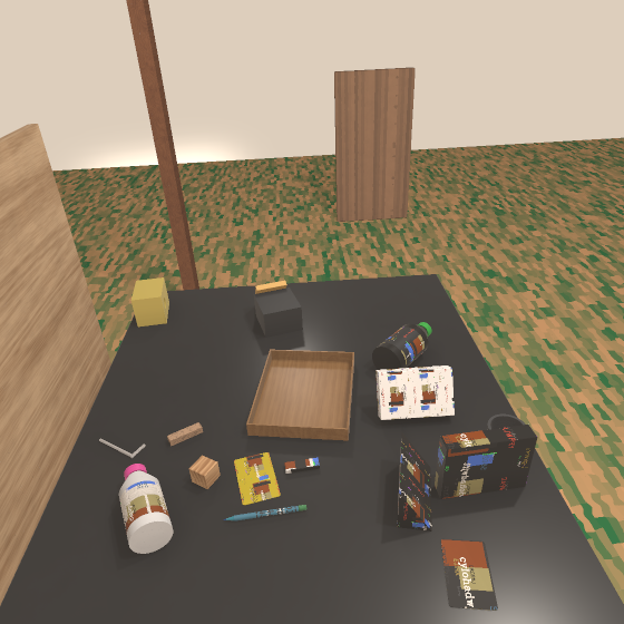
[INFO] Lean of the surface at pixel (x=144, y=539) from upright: 0 deg
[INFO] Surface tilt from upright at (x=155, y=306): 0 deg
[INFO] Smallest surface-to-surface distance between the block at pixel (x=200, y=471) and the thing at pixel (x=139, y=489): 0.043 metres
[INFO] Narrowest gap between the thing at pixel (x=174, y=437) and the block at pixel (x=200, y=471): 0.073 metres
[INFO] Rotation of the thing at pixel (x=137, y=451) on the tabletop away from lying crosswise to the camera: 30 deg
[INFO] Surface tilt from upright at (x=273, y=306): 88 deg
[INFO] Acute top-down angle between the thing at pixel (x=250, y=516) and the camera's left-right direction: 9 deg
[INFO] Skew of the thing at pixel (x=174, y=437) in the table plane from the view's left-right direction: 32 deg
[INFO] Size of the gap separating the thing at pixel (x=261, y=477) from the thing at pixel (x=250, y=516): 0.018 metres
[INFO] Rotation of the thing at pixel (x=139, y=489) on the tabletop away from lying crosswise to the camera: 64 deg
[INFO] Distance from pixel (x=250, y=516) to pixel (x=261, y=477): 0.071 metres
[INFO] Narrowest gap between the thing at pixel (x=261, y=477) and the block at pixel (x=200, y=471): 0.023 metres
